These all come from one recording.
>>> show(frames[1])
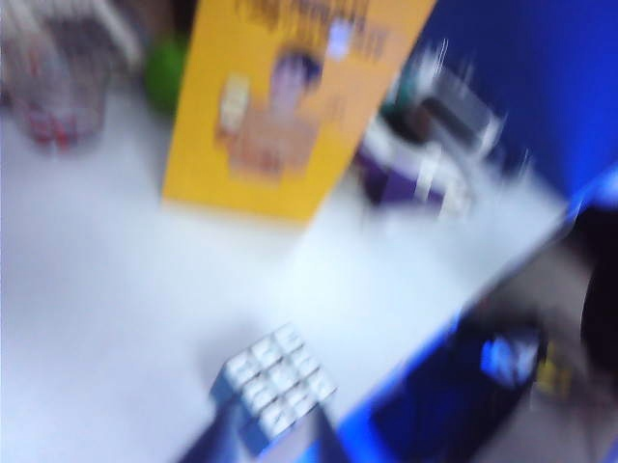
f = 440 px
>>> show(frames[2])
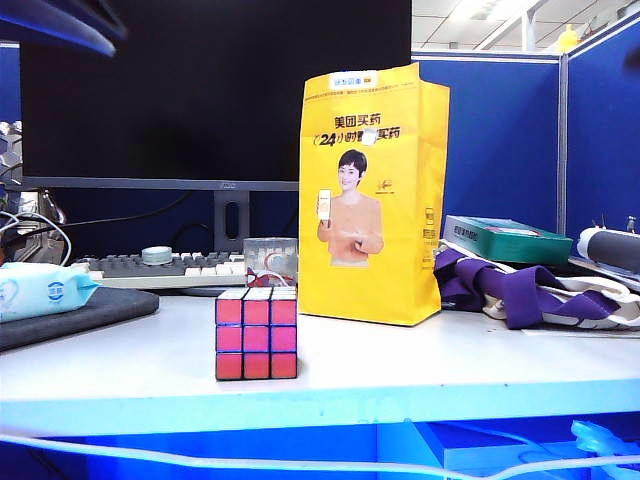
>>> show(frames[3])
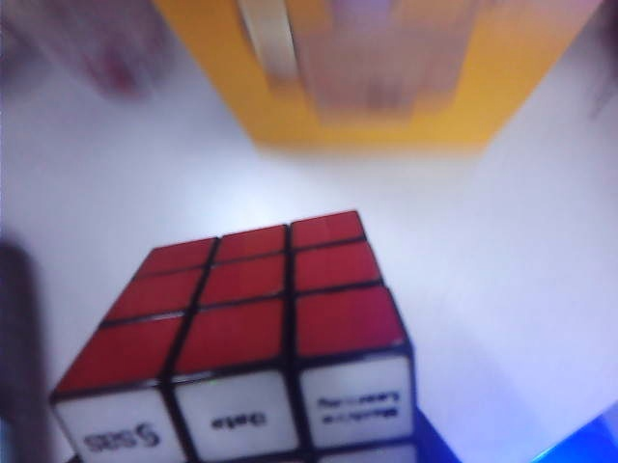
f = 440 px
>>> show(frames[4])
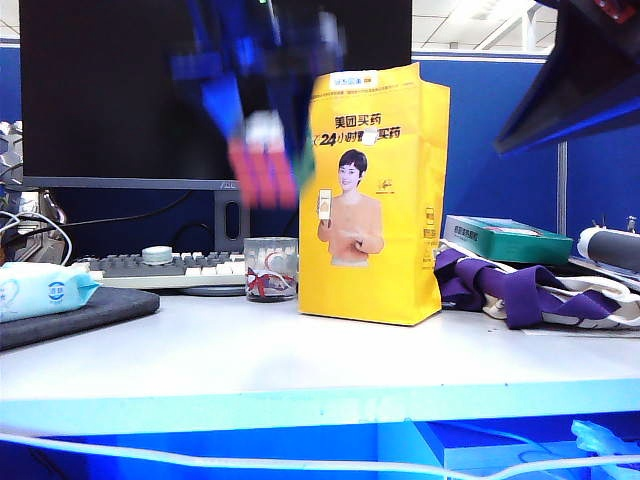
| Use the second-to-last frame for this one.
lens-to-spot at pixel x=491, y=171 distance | 281 millimeters |
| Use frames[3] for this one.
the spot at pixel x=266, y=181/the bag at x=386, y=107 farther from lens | the spot at pixel x=266, y=181 |
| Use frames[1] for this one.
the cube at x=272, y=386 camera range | 287 millimeters |
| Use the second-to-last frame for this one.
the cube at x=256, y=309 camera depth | 85 millimeters |
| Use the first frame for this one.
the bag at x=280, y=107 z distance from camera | 346 millimeters |
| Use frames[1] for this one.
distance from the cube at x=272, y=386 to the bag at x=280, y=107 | 208 millimeters |
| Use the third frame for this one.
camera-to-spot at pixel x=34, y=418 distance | 290 millimeters |
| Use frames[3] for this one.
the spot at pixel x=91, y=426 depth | 72 millimeters |
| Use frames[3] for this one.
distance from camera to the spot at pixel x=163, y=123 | 311 millimeters |
